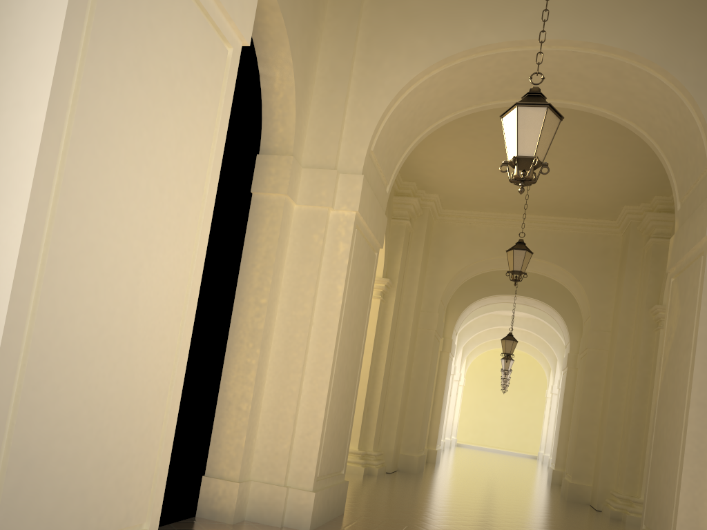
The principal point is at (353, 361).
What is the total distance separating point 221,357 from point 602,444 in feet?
31.9

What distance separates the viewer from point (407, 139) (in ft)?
25.8

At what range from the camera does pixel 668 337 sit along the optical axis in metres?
6.94

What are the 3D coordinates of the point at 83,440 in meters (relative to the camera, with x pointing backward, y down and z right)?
(-2.85, 0.37, -1.28)

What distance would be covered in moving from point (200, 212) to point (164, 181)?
45 cm

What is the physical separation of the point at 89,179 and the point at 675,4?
21.1 ft

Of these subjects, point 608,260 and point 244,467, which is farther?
point 608,260

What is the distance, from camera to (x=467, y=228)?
15116 mm

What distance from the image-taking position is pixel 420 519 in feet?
27.5

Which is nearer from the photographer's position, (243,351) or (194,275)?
(194,275)

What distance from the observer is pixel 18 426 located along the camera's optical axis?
246 centimetres

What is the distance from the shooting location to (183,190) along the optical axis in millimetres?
3404

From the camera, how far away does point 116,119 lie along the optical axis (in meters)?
2.79

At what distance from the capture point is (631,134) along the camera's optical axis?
398 inches

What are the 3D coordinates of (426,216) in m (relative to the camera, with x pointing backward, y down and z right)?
(-14.37, -3.45, 1.73)

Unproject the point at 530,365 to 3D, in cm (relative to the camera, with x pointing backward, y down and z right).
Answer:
(-4016, 27, 1176)

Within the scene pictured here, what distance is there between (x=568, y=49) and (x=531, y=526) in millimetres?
6494

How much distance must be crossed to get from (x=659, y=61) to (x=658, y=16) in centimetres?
49

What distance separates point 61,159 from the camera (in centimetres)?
253

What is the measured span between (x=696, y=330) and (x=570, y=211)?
8.80m

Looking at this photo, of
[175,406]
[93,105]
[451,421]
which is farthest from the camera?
[451,421]

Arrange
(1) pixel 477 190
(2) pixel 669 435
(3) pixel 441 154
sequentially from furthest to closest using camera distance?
(1) pixel 477 190
(3) pixel 441 154
(2) pixel 669 435

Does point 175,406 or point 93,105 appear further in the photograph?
point 175,406
